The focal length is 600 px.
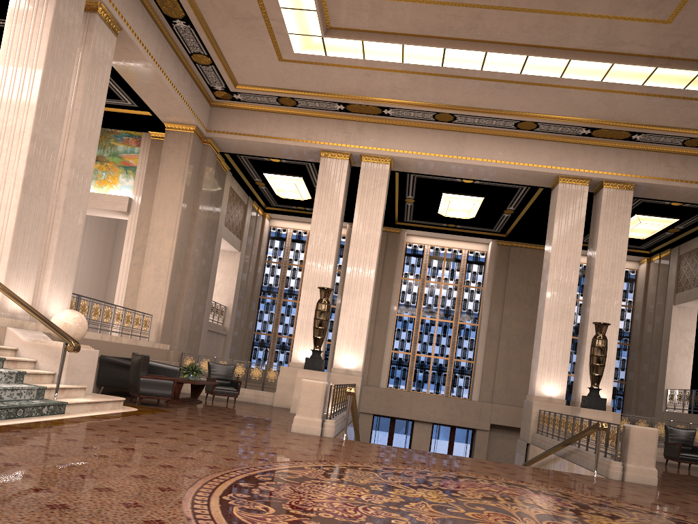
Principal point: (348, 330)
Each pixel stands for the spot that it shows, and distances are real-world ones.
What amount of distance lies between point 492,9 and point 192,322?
10150 mm

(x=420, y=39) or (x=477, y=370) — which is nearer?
(x=420, y=39)

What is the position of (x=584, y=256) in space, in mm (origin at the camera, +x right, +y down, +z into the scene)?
(8382, -2636, 21373)

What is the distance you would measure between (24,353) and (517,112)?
11.1 metres

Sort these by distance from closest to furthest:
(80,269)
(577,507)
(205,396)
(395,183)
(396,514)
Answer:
(396,514)
(577,507)
(205,396)
(395,183)
(80,269)

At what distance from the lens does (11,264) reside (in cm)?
844

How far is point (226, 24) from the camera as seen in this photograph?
11571 mm

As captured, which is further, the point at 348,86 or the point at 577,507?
the point at 348,86

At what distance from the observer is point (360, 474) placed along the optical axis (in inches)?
236

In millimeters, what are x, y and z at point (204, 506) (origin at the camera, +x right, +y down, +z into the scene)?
(-930, 1126, 3854)

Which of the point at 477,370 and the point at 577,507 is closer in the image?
the point at 577,507

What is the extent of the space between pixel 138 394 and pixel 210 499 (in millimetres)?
6231

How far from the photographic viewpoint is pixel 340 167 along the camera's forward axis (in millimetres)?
14767

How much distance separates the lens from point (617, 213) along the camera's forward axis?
558 inches

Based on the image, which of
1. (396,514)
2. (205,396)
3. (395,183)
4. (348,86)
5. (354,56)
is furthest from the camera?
(395,183)

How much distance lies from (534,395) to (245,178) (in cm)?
1067

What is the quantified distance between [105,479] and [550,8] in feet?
32.8

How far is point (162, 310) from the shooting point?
554 inches

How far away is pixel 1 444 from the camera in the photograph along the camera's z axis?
4.93 meters

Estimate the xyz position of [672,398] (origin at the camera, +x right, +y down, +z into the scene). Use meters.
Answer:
(9.68, 2.01, 17.98)

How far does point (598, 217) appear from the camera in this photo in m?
14.3

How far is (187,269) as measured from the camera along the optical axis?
14.8 m

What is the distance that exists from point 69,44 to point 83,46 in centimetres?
65
